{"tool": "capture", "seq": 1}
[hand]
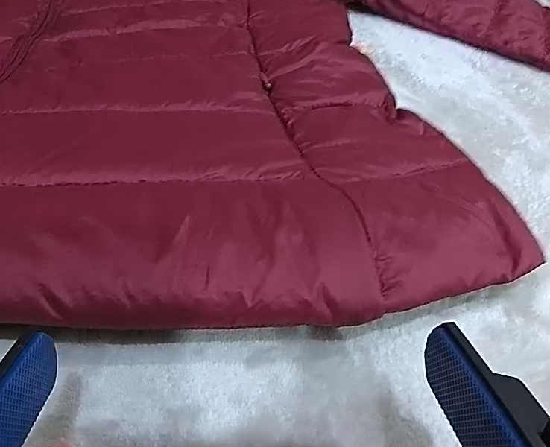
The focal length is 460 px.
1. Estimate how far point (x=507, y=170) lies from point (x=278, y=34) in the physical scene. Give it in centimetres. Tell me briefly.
My estimate is 18.0 cm.
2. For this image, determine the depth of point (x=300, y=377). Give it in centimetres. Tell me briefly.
I'd estimate 15.2 cm.
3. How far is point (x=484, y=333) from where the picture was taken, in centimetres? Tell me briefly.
17.1 cm from the camera.
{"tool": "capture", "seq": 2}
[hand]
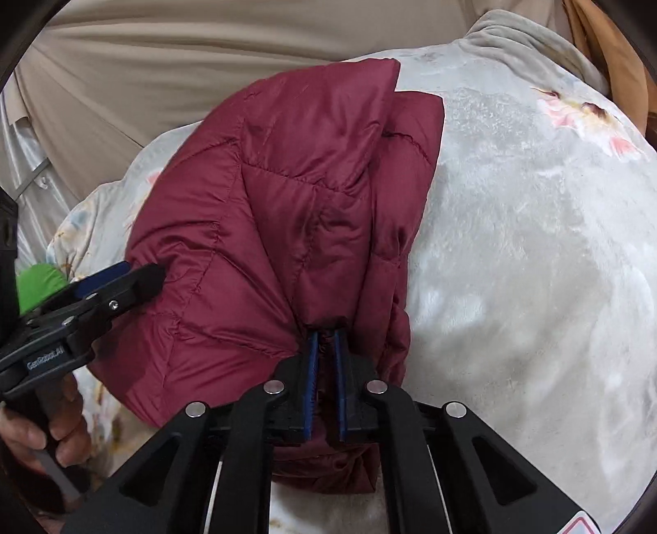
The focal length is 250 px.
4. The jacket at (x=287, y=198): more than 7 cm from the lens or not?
Yep.
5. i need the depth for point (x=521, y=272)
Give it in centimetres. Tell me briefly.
About 11.2 cm from the camera.
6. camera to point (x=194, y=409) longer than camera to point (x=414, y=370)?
Nope.
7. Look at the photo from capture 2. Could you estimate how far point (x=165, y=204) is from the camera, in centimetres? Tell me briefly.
Point (x=165, y=204) sits about 13.3 cm away.
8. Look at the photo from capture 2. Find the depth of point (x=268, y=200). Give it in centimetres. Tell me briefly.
It's about 11.5 cm away.
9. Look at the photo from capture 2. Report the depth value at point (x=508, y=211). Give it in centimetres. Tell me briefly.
That's 13.6 cm.
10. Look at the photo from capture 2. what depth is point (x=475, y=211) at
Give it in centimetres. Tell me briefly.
It's about 14.8 cm away.
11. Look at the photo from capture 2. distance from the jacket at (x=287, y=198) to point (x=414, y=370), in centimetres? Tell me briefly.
roughly 10.2 cm
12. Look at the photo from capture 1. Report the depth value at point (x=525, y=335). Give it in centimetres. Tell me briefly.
I'd say 17.3 cm.
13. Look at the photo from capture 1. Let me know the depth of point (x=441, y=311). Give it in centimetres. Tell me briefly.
Estimated at 17.3 cm.
